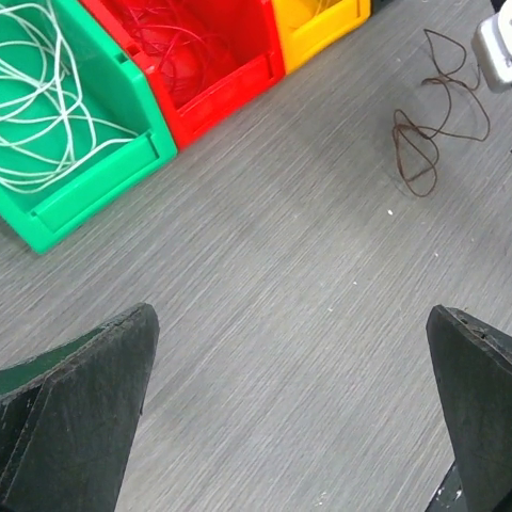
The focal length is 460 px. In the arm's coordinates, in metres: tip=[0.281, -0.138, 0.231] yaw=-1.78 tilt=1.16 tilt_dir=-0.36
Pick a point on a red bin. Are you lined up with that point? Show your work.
Red bin: pixel (200, 43)
Going straight down, the gripper lands at: (205, 353)
Gap right in the picture ≈ -0.023 m
Gap up in the picture ≈ 0.267 m
Picture right, in the arm's axes = (cos(yaw), sin(yaw)) = (cos(-1.78), sin(-1.78)) = (-0.208, -0.978)
Picture up, in the arm's axes = (-sin(yaw), cos(yaw)) = (0.978, -0.208)
Move = gap right × picture right + gap up × picture up = -0.023 × (-0.208, -0.978) + 0.267 × (0.978, -0.208) = (0.266, -0.033) m
Goal = tip + move = (0.281, -0.138) + (0.266, -0.033) = (0.547, -0.171) m
Length of the move = √(0.266² + (-0.033)²) = 0.268 m
Lined up (within 0.02 m)? 0.268 ≥ 0.02, so no
